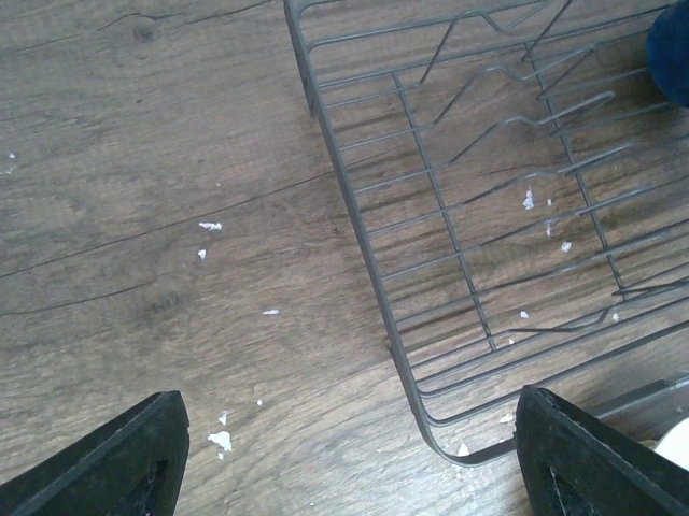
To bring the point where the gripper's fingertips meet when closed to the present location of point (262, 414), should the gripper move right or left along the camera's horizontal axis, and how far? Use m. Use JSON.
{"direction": "left", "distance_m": 0.057}

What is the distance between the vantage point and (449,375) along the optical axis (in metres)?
0.30

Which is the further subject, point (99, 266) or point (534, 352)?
point (534, 352)

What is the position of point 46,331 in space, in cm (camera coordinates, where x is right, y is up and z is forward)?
(-18.9, -4.4, 26.2)

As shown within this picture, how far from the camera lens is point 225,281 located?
0.28 meters

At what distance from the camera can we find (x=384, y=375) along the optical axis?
289 millimetres

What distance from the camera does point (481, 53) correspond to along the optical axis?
32.6 cm

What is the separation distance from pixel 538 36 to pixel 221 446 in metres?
0.39

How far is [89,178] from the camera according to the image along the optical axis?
0.28 m

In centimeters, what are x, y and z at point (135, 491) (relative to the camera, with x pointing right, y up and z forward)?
(-4.0, -4.4, 7.9)

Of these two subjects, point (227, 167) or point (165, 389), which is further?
point (227, 167)

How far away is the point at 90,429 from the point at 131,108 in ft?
0.69

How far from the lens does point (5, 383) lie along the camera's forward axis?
10.04 inches

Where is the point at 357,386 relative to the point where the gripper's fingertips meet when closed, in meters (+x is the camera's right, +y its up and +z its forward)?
(0.006, -0.050, 0.191)

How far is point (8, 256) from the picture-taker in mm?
263

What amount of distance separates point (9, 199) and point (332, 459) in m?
0.27

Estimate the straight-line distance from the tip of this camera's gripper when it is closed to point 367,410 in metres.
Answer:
0.20

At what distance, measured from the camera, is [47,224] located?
0.881ft

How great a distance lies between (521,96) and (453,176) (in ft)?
0.29

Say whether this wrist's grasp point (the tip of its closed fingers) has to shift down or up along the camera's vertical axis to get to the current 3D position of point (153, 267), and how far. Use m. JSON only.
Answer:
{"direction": "up", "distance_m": 0.031}

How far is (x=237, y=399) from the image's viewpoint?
27.4cm

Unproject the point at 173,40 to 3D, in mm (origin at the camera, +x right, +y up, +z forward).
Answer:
(-123, 156, 294)

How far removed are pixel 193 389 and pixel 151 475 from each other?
8.02 inches

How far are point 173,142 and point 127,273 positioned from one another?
0.09 m

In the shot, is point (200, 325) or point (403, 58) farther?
point (403, 58)
